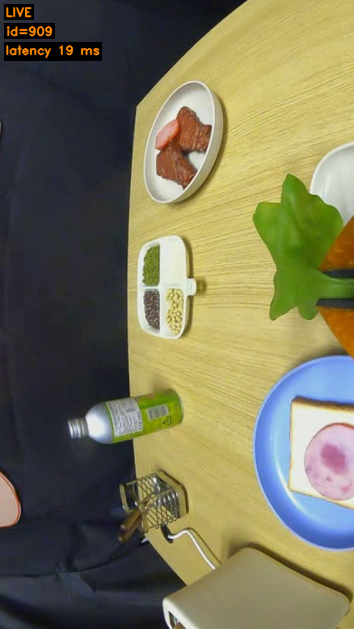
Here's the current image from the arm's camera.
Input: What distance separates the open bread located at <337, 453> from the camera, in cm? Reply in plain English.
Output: That's 19.8 centimetres.
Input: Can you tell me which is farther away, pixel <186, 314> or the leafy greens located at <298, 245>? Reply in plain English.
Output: Pixel <186, 314>, it's more distant.
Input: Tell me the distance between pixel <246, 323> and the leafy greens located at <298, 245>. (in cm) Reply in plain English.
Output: About 19.1 centimetres.
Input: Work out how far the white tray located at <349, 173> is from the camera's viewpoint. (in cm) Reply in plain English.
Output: About 18.8 centimetres from the camera.
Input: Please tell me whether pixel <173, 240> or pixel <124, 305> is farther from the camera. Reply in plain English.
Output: That's pixel <124, 305>.
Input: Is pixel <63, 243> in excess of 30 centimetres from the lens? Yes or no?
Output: yes
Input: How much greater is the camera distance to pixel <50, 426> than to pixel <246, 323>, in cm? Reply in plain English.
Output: It's 29.8 centimetres farther away.
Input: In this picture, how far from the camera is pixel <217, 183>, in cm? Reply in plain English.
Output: Roughly 37.4 centimetres from the viewpoint.
